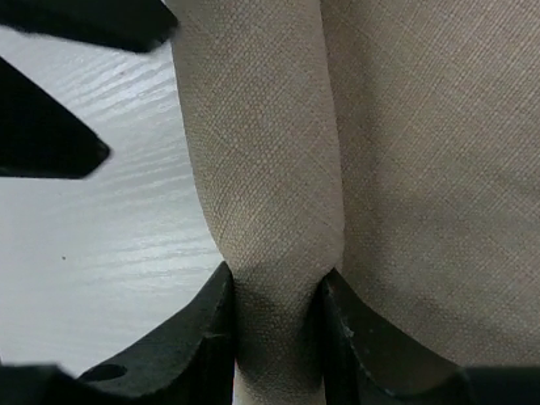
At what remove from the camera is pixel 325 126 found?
4.84 inches

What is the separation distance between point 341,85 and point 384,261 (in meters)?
0.049

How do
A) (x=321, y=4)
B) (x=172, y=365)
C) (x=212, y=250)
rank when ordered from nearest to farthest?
(x=172, y=365) < (x=321, y=4) < (x=212, y=250)

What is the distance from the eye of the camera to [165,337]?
3.59 inches

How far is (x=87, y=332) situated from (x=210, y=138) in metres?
0.158

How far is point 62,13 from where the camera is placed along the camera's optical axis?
0.084 m

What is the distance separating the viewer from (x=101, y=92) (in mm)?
204

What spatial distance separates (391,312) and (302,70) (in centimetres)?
7.0

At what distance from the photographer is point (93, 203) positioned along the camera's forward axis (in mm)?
220

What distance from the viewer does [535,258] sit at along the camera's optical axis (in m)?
0.116

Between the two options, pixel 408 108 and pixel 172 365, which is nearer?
pixel 172 365

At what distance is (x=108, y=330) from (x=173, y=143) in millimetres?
98

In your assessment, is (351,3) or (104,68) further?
(104,68)

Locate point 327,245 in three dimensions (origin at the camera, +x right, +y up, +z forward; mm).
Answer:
(14, -11, 126)

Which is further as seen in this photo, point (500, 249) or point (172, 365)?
point (500, 249)

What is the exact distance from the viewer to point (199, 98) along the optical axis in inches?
4.74

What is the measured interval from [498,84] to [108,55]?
0.473ft

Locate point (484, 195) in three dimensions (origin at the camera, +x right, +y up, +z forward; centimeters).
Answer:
(5.1, 0.2, 12.0)

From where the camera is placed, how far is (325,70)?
0.412 ft

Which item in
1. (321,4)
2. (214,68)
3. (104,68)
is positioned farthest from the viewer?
(104,68)

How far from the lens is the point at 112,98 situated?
20.1cm

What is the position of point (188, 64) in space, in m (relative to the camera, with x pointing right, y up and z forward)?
(-0.019, 0.032, 0.121)

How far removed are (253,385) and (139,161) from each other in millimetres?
101
